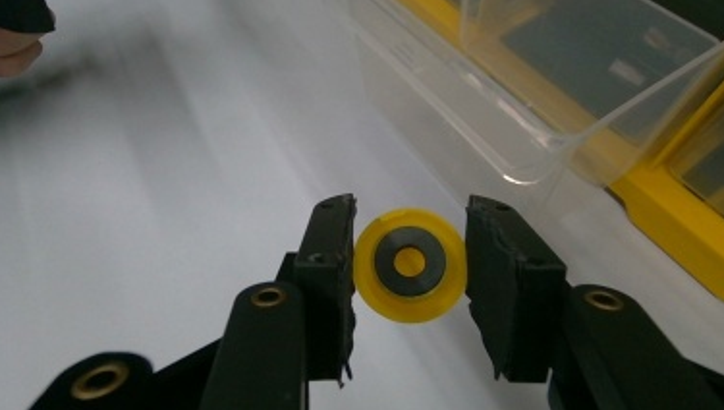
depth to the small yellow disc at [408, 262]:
89 mm.
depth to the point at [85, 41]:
313 mm.
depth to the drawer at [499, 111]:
115 mm.
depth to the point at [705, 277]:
182 mm.
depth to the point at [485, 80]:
119 mm.
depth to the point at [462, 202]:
216 mm.
